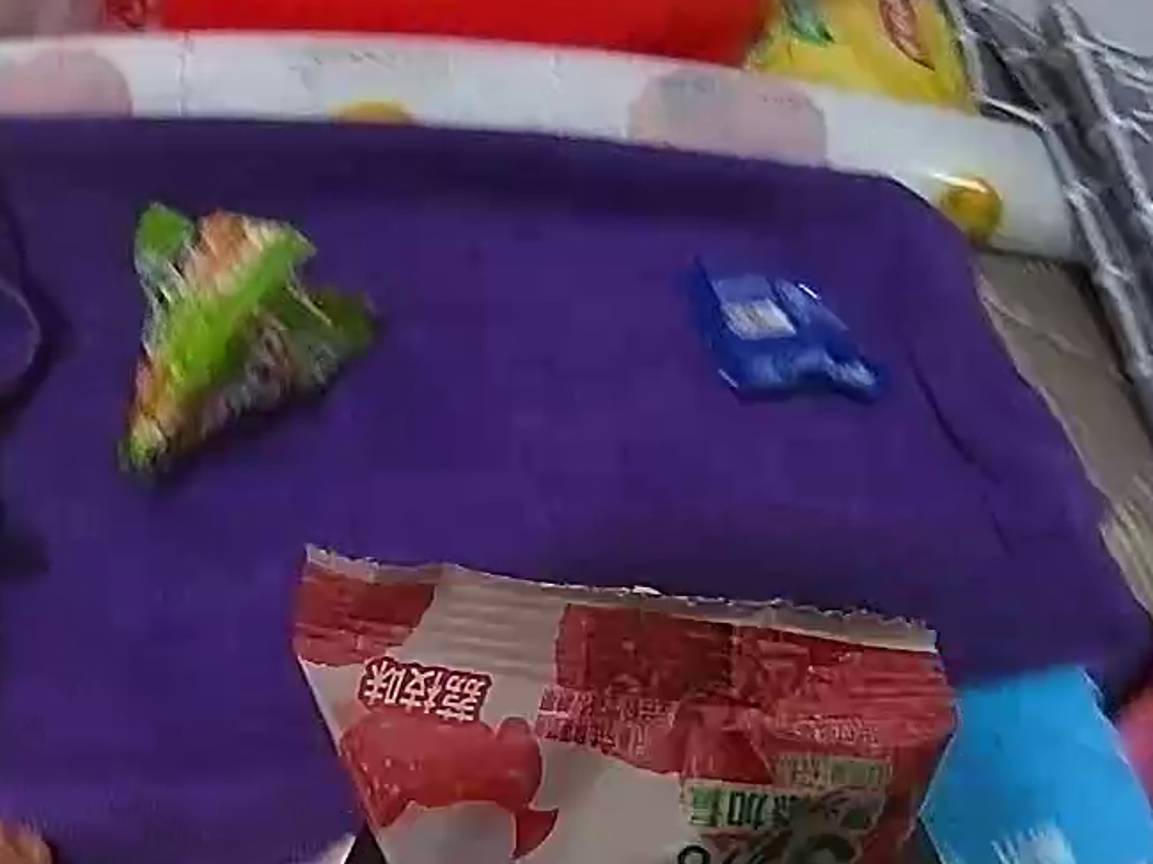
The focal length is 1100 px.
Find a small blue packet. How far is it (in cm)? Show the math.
Position in the image: (772, 332)
Edge pixels: (699, 331), (854, 336)
Apparent size = √((854 - 699)² + (336 - 331)²) = 155 px
True size ≈ 5.2 cm
Distance = focal length · true size / apparent size = 1100 · 5.2 / 155 = 36.9 cm
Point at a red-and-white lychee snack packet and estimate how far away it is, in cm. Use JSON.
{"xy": [623, 843], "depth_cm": 8.9}
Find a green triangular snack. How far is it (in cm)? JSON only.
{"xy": [222, 332], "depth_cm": 23.3}
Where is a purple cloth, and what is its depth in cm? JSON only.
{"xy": [481, 472], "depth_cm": 29.2}
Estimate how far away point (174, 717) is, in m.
0.222
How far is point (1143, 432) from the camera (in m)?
0.433
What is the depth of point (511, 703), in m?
0.088
